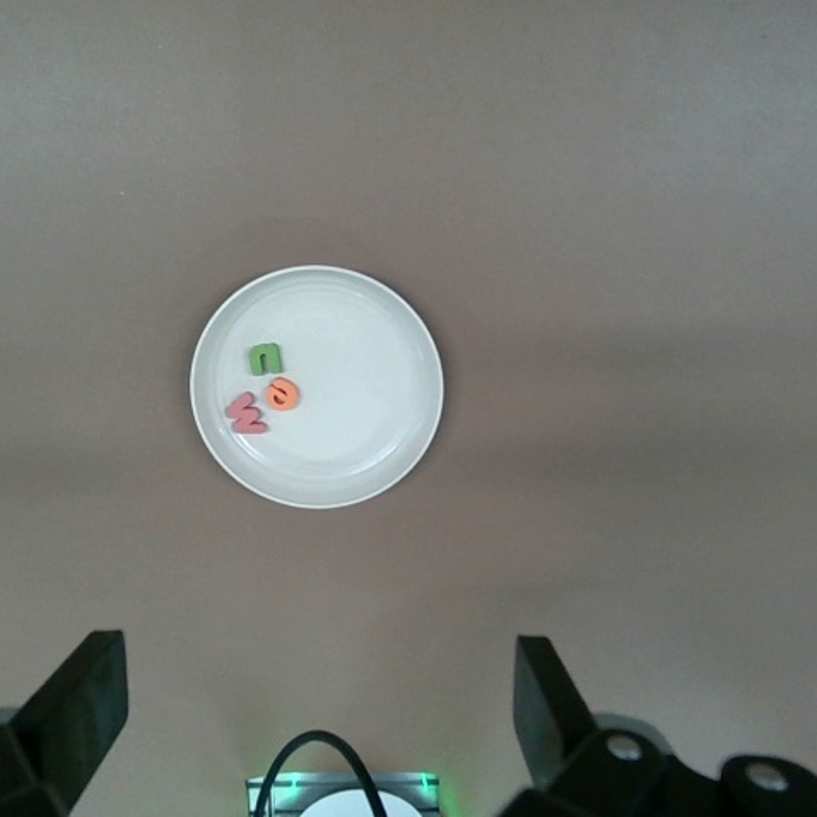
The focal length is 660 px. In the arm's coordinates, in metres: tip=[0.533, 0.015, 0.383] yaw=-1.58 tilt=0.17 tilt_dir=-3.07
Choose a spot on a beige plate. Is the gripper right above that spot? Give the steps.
Beige plate: at (358, 416)
Where the gripper would land: (344, 349)
Gap right in the image ≈ 0.010 m
Gap up in the image ≈ -0.056 m
Image right, in the arm's axes = (cos(yaw), sin(yaw)) = (cos(-1.58), sin(-1.58)) = (-0.009, -1.000)
Image up, in the arm's axes = (-sin(yaw), cos(yaw)) = (1.000, -0.009)
Move = gap right × image right + gap up × image up = 0.010 × (-0.009, -1.000) + (-0.056) × (1.000, -0.009) = (-0.056, -0.009) m
Goal = tip + move = (0.533, 0.015) + (-0.056, -0.009) = (0.477, 0.006) m
Length of the move = √((-0.056)² + (-0.009)²) = 0.057 m
Lined up (within 0.02 m)? 0.057 ≥ 0.02, so no
